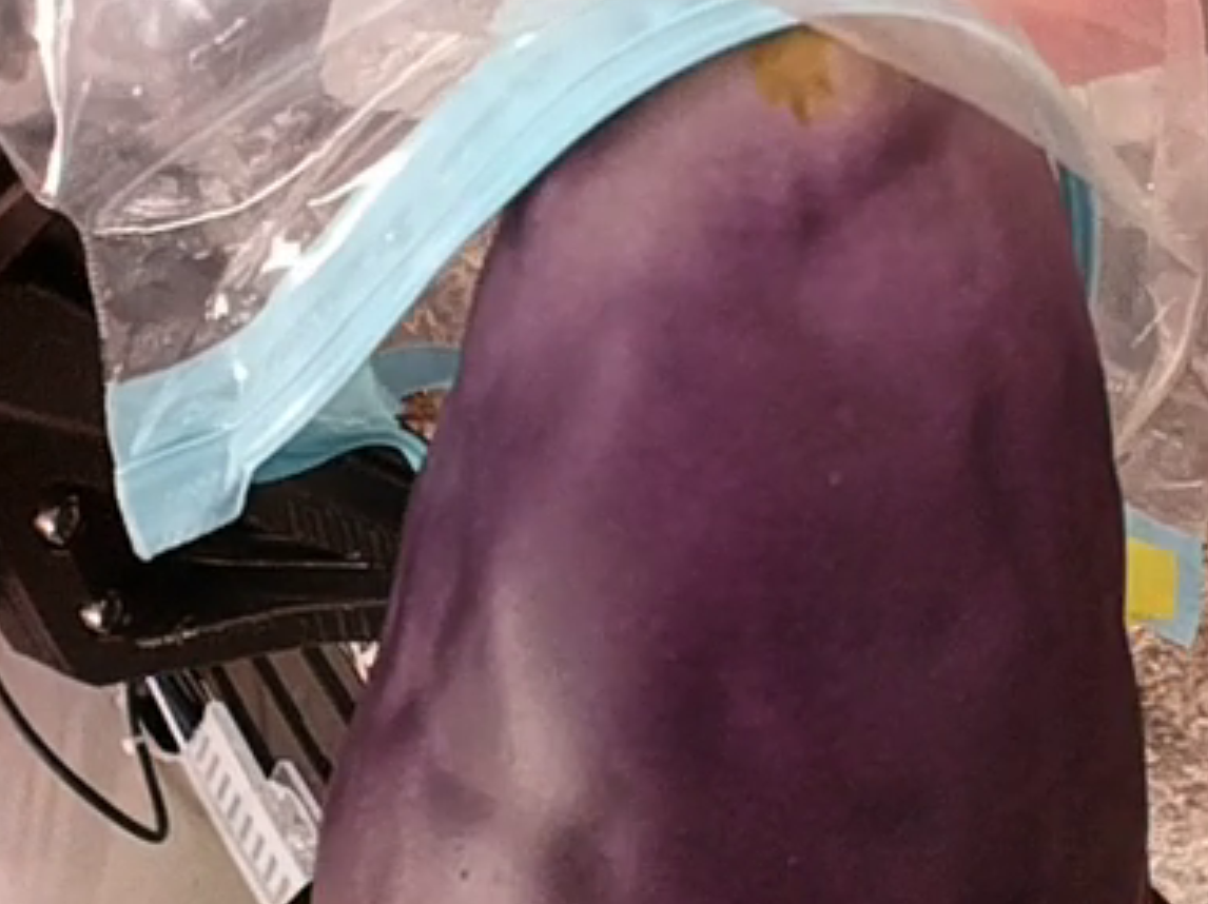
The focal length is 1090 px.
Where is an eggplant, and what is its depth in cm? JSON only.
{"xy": [738, 832], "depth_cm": 5.7}
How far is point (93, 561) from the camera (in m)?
0.130
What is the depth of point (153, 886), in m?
0.442
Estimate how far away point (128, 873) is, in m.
0.457
